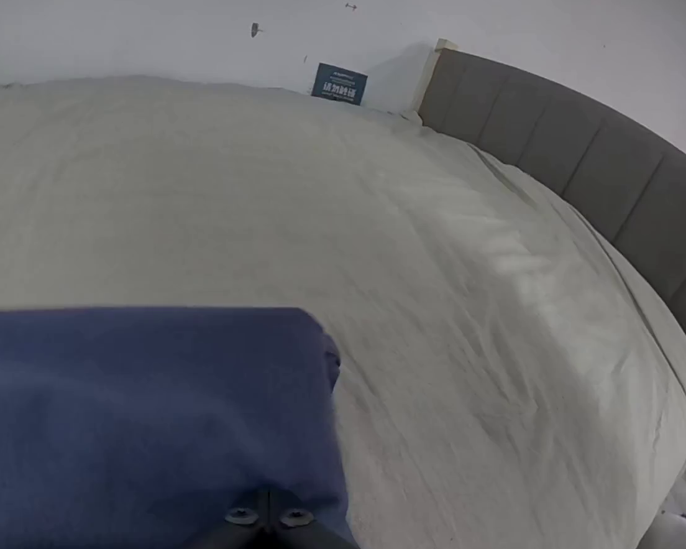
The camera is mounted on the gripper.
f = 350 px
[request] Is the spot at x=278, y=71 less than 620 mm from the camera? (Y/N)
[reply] N
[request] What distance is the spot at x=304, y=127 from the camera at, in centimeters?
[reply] 59.7 cm
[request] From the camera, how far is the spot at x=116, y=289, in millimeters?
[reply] 203 mm
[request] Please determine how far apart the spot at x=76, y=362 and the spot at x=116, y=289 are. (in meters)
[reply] 0.110 m
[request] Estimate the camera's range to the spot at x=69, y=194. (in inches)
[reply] 10.5 in
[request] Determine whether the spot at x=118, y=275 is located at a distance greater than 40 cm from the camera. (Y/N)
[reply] N
